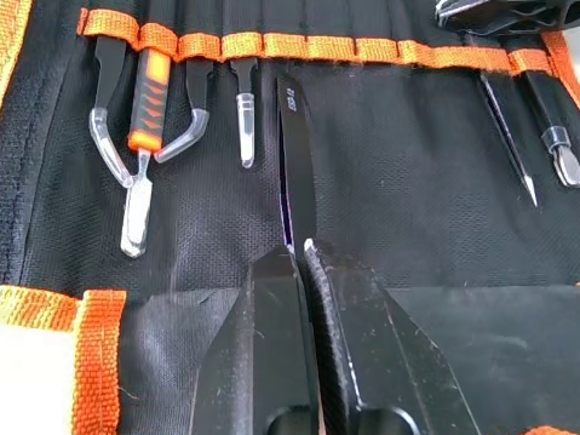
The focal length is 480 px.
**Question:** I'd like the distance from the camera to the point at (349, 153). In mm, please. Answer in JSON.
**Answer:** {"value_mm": 159}

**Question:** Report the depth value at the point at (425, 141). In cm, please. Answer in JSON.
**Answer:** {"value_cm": 16.8}

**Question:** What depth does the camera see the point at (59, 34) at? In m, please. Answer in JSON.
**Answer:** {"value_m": 0.144}

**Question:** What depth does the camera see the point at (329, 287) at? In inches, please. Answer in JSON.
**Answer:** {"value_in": 3.0}

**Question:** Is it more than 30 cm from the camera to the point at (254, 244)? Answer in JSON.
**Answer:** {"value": false}

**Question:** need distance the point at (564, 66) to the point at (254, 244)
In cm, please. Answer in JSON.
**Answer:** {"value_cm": 14.5}

